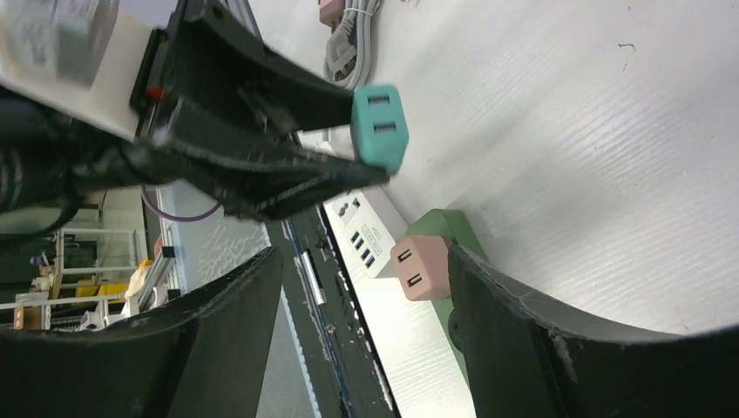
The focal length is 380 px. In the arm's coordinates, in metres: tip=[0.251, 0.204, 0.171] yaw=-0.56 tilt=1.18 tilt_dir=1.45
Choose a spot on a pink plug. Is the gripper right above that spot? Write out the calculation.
Pink plug: at (421, 267)
Going straight down, the gripper lands at: (534, 252)
Error right in the picture ≈ -0.041 m
Error up in the picture ≈ -0.010 m
Picture right, in the arm's axes = (cos(yaw), sin(yaw)) = (cos(-0.56), sin(-0.56)) = (0.847, -0.531)
Picture up, in the arm's axes = (-sin(yaw), cos(yaw)) = (0.531, 0.847)
Move = error right × picture right + error up × picture up = -0.041 × (0.847, -0.531) + (-0.010) × (0.531, 0.847) = (-0.040, 0.013) m
Goal = tip + move = (0.251, 0.204) + (-0.040, 0.013) = (0.211, 0.217) m
Length of the move = √((-0.040)² + 0.013²) = 0.042 m
Lined up (within 0.02 m)? 0.042 ≥ 0.02, so no
